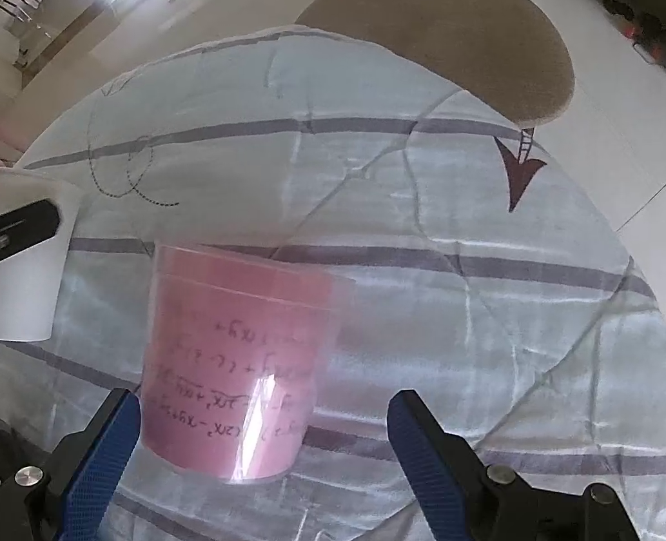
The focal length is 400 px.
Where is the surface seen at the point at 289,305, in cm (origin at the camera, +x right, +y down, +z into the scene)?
(-1.1, 0.9, 10.3)

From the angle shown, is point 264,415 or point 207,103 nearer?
point 264,415

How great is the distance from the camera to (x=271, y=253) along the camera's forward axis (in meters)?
0.160

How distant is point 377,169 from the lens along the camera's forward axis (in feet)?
0.517

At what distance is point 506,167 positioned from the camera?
5.73 inches

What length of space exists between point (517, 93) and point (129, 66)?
1595 mm

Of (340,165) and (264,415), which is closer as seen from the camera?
(264,415)

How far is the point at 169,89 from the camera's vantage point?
0.665ft

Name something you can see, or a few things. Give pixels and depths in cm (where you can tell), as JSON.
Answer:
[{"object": "beige seat", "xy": [450, 39], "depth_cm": 51.1}, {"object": "white cup", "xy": [24, 257]}, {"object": "pink plastic cup", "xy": [237, 360], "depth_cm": 9.9}]

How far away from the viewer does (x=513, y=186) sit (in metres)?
0.143

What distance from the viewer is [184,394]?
99mm

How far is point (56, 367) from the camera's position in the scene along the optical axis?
0.177 metres

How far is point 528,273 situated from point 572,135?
946 millimetres

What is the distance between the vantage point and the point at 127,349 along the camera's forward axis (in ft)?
0.549

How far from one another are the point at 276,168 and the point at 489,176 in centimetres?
9.0

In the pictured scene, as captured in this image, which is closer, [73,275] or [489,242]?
[489,242]

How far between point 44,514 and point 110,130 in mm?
224

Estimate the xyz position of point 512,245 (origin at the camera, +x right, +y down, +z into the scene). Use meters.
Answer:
(0.067, -0.010, 0.138)
